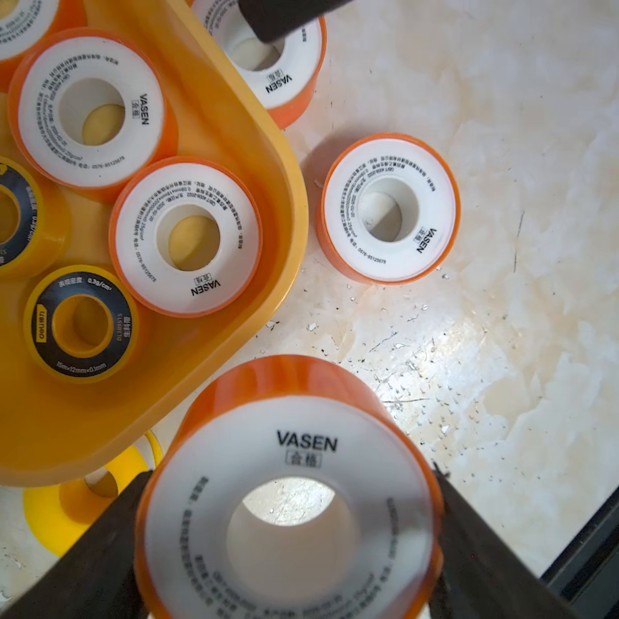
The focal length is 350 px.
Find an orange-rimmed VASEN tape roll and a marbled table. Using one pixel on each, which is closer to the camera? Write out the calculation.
Orange-rimmed VASEN tape roll: pixel (289, 423), depth ≈ 7.0 cm
Marbled table: pixel (588, 161), depth ≈ 20.2 cm
Depths: 7.0 < 20.2
Closer: orange-rimmed VASEN tape roll
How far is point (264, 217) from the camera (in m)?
0.167
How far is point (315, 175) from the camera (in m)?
0.190
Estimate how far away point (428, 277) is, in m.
0.196
